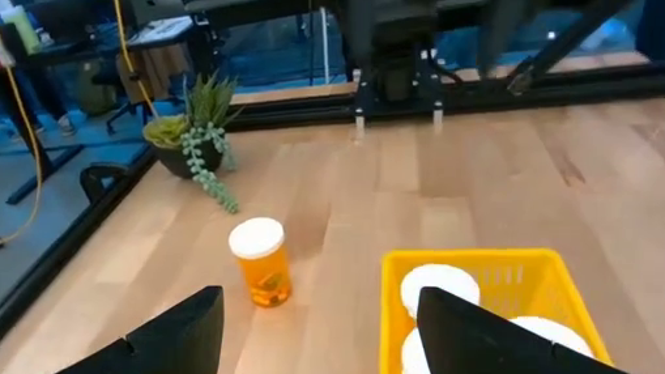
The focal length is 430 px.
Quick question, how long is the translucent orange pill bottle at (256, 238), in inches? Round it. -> Approx. 3 in.
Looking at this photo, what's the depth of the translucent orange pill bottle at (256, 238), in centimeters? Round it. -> Approx. 35 cm.
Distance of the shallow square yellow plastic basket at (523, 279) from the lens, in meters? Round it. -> Approx. 0.30 m.
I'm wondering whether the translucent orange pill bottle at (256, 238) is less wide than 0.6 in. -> Nope.
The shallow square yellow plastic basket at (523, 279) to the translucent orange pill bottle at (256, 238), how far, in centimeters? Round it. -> Approx. 20 cm.
